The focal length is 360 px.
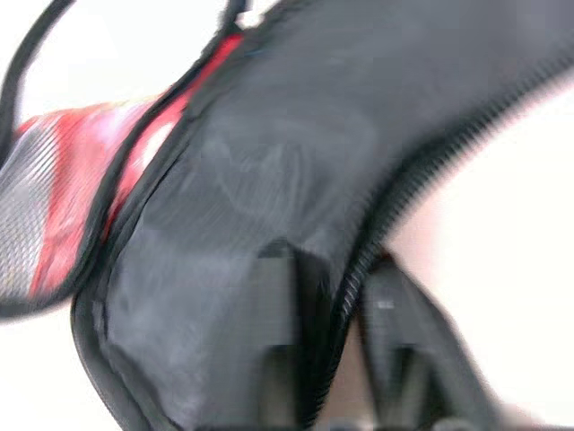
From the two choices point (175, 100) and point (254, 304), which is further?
point (175, 100)

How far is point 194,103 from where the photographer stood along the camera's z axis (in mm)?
154

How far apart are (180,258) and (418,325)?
83 mm

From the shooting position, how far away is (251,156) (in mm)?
126

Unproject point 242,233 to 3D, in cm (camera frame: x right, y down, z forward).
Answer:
(-1.3, 0.5, 11.3)

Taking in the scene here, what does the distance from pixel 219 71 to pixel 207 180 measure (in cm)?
5.7

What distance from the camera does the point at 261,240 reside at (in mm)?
106

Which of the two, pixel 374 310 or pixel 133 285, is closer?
pixel 374 310

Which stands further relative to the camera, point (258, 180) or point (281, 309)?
point (258, 180)

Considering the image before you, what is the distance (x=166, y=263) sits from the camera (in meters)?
0.124

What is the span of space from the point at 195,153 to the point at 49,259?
76 millimetres

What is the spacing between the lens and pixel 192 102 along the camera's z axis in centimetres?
15.4

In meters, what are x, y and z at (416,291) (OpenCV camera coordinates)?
(0.026, 0.015, 0.069)

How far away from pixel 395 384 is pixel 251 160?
0.284ft

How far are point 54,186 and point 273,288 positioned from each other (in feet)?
0.465

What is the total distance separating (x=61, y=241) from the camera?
0.484 feet

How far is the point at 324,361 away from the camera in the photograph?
7.1cm

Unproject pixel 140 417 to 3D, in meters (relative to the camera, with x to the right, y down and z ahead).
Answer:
(-0.042, 0.060, 0.104)

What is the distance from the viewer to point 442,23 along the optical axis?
4.97 inches

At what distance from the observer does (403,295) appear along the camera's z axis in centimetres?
6.8

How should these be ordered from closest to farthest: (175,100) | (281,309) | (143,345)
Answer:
1. (281,309)
2. (143,345)
3. (175,100)

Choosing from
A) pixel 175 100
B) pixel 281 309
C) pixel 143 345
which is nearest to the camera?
pixel 281 309

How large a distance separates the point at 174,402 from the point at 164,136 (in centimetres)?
10.3
